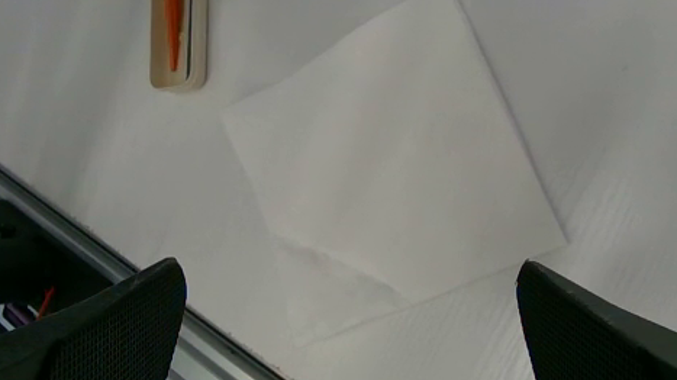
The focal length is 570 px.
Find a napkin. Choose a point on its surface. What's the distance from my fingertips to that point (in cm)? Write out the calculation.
Where the fingertips would meet: pixel (346, 272), depth ≈ 14.9 cm
Napkin: pixel (386, 161), depth ≈ 40.0 cm
Forward = object depth - fingertip depth = 40.0 - 14.9 = 25.1 cm
Right of the fingertips ≈ 2.3 cm
Down from the fingertips ≈ -4.8 cm
Total distance = sqrt(forward^2 + right^2 + down^2) = sqrt(25.1^2 + 2.3^2 + (-4.8)^2) = 25.7 cm
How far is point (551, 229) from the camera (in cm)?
34.8
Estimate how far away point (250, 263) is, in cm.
44.8
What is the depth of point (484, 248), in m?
0.366
